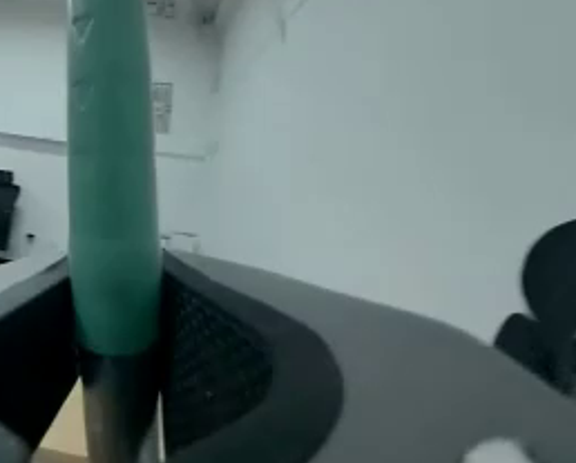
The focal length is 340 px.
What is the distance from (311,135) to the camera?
1.493 metres

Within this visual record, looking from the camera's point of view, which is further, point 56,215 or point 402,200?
point 56,215

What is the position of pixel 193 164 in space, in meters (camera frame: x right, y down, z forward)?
(-0.894, -0.624, 3.271)

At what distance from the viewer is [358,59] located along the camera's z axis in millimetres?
1145

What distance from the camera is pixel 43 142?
2.684m

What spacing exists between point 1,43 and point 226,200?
2.834m

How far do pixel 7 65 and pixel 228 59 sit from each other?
91.21 inches

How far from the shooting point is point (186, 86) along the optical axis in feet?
10.146

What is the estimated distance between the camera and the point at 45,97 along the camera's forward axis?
2535mm

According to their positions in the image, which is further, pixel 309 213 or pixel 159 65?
pixel 159 65

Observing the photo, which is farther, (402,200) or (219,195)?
(219,195)

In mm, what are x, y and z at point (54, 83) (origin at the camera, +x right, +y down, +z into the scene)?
(-2205, -1330, 2545)

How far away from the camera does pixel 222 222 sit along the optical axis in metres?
2.836

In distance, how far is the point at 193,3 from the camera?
2756mm

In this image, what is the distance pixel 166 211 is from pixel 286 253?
1.939 metres

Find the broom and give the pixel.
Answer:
(108, 126)

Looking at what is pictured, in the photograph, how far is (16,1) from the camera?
2141 mm

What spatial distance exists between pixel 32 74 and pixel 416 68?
10.976 feet
